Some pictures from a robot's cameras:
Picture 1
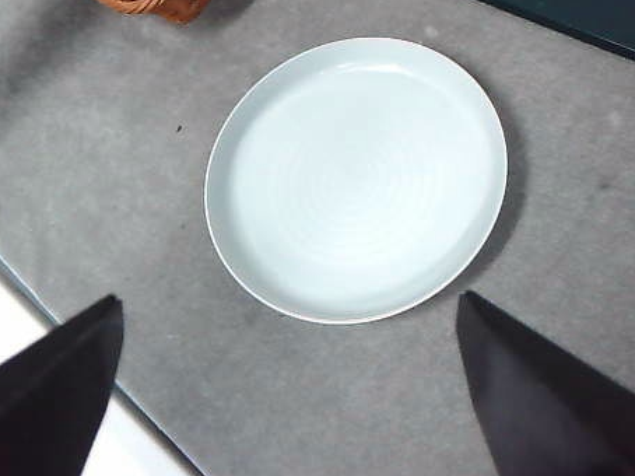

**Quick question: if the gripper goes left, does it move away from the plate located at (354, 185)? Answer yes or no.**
yes

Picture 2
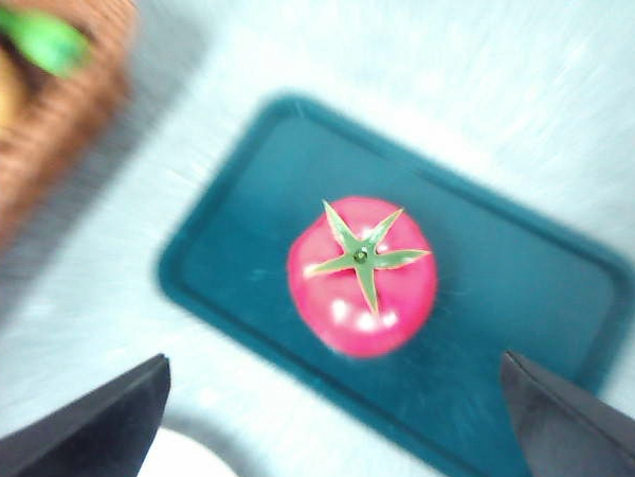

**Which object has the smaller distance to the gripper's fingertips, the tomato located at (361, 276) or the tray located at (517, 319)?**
tomato

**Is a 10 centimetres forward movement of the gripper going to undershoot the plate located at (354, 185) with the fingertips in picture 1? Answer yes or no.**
yes

